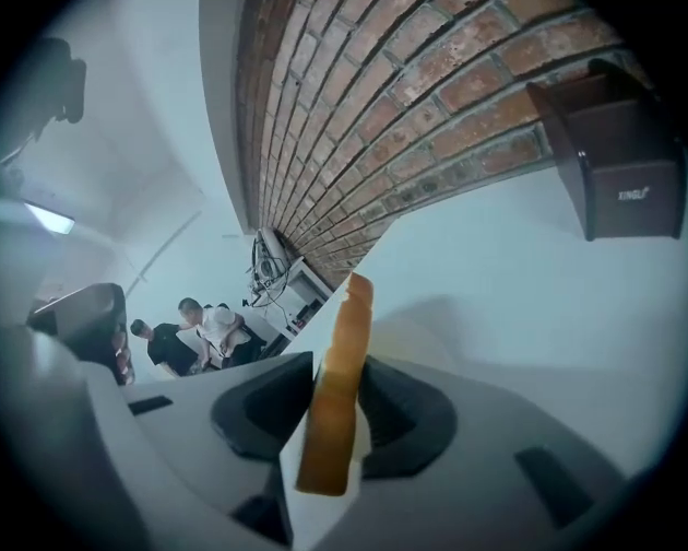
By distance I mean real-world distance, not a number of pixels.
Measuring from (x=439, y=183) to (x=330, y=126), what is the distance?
0.964 feet

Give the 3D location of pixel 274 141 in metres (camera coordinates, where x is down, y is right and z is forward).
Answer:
(-0.490, -0.250, 0.479)

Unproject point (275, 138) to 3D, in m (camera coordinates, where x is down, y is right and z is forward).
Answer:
(-0.489, -0.239, 0.462)

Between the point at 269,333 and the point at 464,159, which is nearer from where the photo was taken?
the point at 464,159

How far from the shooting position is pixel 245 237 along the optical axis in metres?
1.895

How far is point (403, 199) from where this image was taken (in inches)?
14.81

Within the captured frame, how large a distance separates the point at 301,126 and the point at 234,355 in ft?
5.773

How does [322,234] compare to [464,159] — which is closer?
[464,159]

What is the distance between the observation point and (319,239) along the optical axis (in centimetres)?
88.8

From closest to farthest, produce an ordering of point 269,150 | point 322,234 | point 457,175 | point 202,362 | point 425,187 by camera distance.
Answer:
point 457,175 → point 425,187 → point 269,150 → point 322,234 → point 202,362

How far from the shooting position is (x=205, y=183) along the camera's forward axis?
1073 mm

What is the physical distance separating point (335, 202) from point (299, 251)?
2.722ft

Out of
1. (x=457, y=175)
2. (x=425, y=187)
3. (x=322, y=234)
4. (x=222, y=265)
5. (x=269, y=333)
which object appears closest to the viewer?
(x=457, y=175)

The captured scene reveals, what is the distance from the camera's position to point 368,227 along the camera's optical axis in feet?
1.792

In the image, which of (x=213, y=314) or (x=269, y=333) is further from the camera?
(x=269, y=333)

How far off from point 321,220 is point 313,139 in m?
0.353

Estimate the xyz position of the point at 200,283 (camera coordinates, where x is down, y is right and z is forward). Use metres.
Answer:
(0.103, -1.797, 1.674)

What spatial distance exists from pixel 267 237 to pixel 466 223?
1229mm

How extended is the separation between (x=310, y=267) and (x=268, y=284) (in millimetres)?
389

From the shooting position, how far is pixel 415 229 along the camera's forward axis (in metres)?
0.301

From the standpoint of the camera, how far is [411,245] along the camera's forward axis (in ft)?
0.872

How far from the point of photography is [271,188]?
2.575ft

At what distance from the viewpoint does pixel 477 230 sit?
172mm
